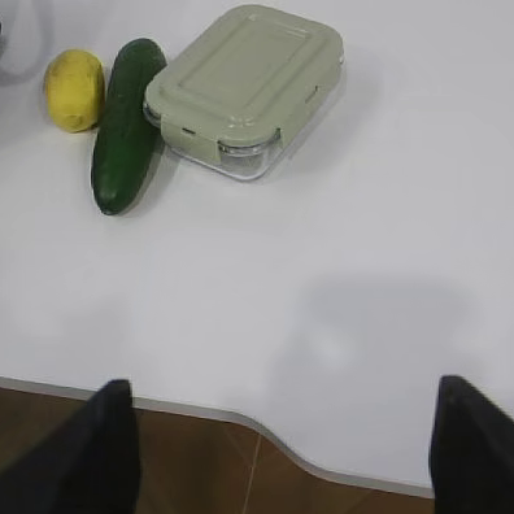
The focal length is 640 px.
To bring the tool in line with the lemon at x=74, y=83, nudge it left.
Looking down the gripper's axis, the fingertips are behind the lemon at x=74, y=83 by 40 centimetres.
